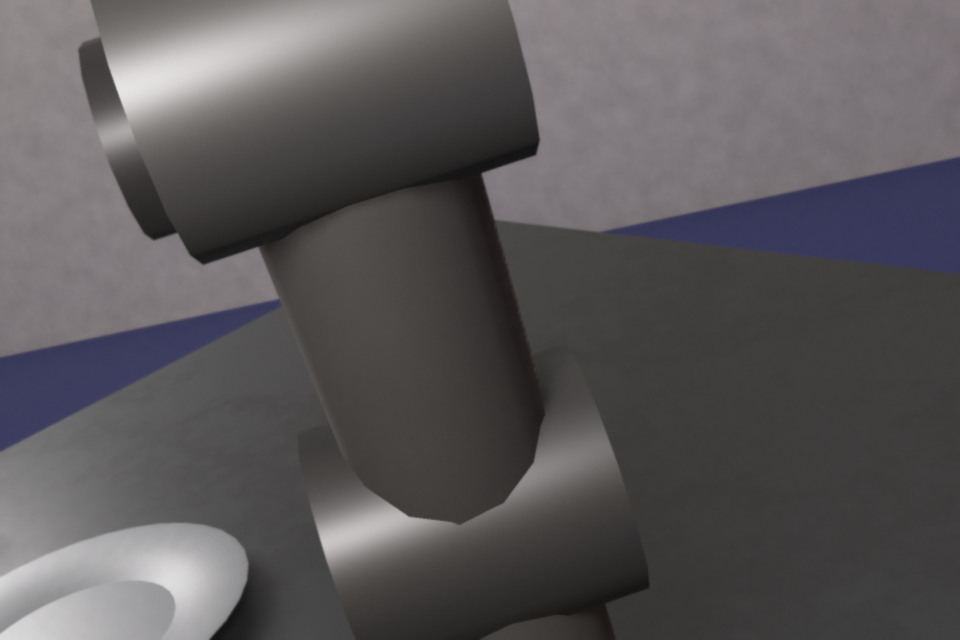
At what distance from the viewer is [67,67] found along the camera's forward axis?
373.2cm

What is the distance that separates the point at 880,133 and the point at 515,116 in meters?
3.134

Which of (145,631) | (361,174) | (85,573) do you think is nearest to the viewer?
(361,174)

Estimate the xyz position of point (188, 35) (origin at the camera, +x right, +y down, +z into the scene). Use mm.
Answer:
(-76, -74, 389)

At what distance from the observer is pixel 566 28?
3.438 m

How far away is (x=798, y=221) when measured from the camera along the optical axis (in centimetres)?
329.8

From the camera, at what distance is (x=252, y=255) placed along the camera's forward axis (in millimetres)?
3846

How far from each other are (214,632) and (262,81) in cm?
50.6

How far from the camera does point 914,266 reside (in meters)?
2.891

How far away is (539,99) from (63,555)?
265.7 centimetres

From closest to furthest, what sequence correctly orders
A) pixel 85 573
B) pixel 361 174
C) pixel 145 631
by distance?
1. pixel 361 174
2. pixel 145 631
3. pixel 85 573

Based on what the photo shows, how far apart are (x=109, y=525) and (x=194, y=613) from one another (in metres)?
0.200

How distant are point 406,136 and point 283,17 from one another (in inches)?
1.80

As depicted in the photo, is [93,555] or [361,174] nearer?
[361,174]

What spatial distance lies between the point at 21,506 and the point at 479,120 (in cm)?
81.4

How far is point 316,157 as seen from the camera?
40.3 centimetres

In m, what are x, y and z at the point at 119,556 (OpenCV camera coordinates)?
(-0.233, 0.153, 0.966)

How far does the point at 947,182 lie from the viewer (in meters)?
3.251

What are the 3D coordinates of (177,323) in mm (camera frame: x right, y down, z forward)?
(-799, 9, 3944)

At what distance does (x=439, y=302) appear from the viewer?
1.492 feet

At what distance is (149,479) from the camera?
3.597ft

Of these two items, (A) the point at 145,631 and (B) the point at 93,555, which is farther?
(B) the point at 93,555
